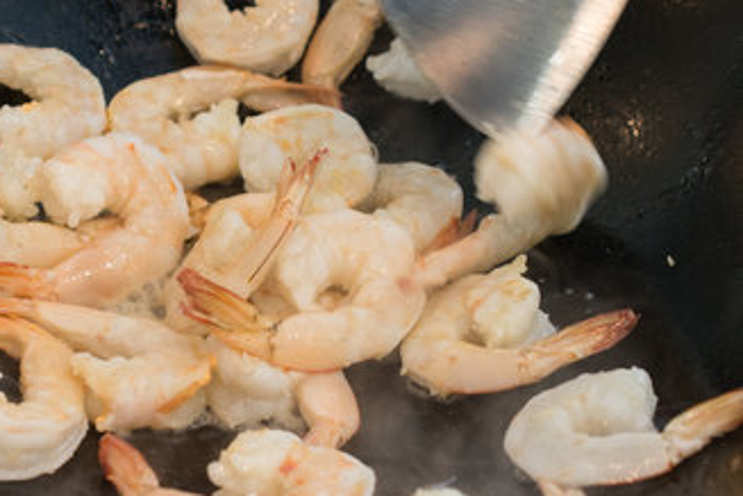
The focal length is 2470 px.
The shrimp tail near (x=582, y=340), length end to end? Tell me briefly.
The actual length of the shrimp tail near (x=582, y=340) is close to 3.0 centimetres.

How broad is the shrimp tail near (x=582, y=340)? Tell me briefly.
The breadth of the shrimp tail near (x=582, y=340) is about 0.9 centimetres.

